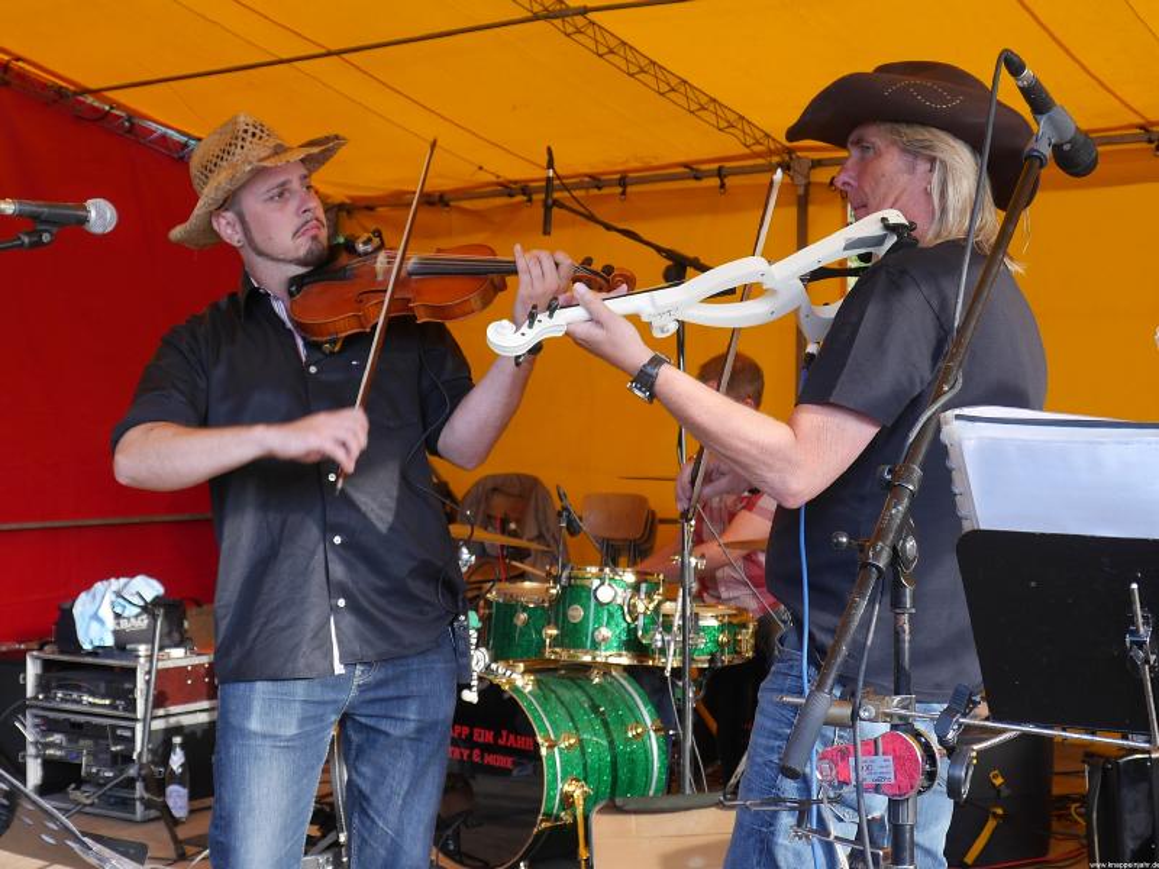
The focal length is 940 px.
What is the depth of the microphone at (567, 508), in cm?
285.0
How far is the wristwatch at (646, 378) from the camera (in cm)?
127.5
